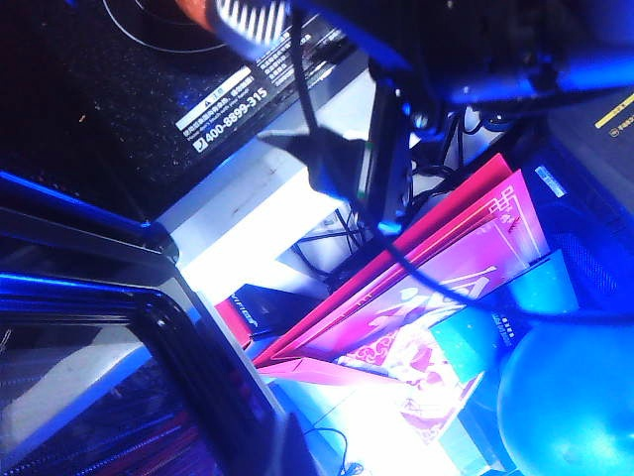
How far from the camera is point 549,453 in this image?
0.473m

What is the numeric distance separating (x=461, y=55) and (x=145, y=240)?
21.7 cm

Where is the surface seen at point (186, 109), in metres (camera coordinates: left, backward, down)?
(0.094, -0.306, -0.088)

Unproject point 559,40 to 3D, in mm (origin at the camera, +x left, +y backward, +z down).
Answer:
(-77, -149, -66)

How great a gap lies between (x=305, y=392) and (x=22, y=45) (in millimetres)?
720

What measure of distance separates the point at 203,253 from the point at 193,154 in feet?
0.281

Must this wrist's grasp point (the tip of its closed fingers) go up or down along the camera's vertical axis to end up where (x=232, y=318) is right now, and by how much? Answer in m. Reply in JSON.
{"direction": "down", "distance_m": 0.044}

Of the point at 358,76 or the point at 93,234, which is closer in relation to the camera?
the point at 93,234

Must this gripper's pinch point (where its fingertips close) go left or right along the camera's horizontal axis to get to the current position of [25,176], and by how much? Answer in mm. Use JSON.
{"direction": "left", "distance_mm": 126}

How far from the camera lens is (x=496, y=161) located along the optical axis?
514 millimetres

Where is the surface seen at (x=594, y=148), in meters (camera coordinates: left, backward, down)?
(-0.320, -0.538, -0.108)

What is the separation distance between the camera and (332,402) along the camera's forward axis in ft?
2.824

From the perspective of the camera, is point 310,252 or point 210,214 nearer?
point 210,214

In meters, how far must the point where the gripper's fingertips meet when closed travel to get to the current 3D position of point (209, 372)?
0.182

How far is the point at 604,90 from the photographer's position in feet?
0.528

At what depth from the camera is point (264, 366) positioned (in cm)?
56.2

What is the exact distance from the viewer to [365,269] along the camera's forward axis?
0.553 meters

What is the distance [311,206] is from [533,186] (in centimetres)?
45.2

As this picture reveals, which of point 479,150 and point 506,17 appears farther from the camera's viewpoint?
point 479,150

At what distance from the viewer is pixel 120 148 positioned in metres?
0.308

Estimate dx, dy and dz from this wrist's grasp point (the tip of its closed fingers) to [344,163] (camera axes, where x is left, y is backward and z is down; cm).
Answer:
(-1.7, -10.1, -7.1)

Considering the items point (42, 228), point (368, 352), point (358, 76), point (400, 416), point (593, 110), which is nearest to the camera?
point (42, 228)

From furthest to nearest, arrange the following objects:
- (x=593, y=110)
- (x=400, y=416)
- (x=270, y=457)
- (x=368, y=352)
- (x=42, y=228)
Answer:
(x=400, y=416), (x=368, y=352), (x=593, y=110), (x=42, y=228), (x=270, y=457)

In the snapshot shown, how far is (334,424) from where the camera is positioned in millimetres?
868

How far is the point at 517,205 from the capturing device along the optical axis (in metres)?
0.544

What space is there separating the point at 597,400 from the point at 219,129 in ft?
1.464

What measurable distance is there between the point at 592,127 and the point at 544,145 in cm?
5.9
